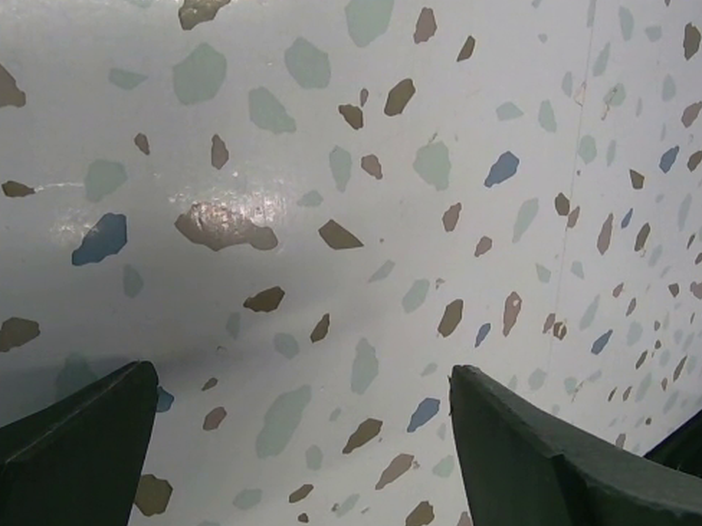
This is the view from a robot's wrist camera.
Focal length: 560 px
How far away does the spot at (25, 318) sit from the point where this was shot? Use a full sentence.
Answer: The distance from the camera to the spot at (25, 318) is 12.8 centimetres.
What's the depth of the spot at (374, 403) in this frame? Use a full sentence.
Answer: The image puts the spot at (374, 403) at a depth of 21.1 centimetres.
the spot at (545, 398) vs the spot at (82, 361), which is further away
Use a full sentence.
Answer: For the spot at (545, 398) versus the spot at (82, 361), the deeper object is the spot at (545, 398).
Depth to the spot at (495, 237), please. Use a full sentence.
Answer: Seen from the camera, the spot at (495, 237) lies at a depth of 22.7 centimetres.
